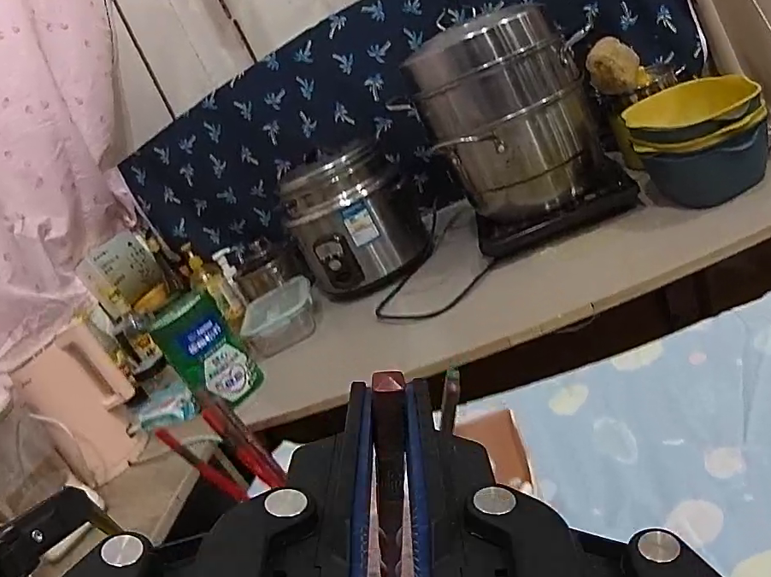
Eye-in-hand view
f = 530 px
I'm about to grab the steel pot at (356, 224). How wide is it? approx. 235 mm
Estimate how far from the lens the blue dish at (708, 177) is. approx. 647 mm
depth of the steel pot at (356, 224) approx. 953 mm
